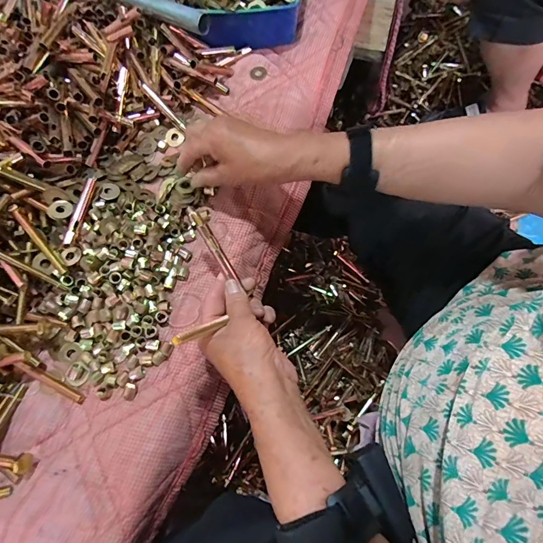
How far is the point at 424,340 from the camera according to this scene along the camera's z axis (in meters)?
0.409

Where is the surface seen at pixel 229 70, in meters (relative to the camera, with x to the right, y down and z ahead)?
(-0.062, -0.292, 0.520)

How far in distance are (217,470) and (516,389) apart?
586 mm

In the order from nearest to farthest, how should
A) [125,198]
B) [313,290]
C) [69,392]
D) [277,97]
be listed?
[69,392] < [125,198] < [277,97] < [313,290]

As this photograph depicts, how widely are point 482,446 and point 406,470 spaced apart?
0.285 ft

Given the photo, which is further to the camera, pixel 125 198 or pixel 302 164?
pixel 125 198

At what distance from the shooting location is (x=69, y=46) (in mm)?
479

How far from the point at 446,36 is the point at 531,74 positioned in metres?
0.327

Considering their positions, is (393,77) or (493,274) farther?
(393,77)

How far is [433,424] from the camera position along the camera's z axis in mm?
322

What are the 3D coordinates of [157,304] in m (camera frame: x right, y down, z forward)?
(-0.123, 0.036, 0.387)

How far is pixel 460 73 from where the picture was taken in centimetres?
96.2

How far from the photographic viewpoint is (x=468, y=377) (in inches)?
11.83

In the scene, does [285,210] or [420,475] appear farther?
[285,210]

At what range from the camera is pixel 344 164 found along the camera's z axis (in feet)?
1.153

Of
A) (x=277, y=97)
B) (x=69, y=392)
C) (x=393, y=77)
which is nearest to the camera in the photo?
(x=69, y=392)

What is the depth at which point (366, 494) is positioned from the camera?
0.282 m

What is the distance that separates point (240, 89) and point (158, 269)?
0.298 meters

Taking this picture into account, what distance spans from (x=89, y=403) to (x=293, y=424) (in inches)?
8.55

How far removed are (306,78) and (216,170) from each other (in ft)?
0.796

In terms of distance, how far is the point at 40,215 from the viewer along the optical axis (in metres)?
0.422

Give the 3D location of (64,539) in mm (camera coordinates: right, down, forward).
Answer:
(-179, 233, 309)

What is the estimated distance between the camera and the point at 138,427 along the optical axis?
13.51 inches
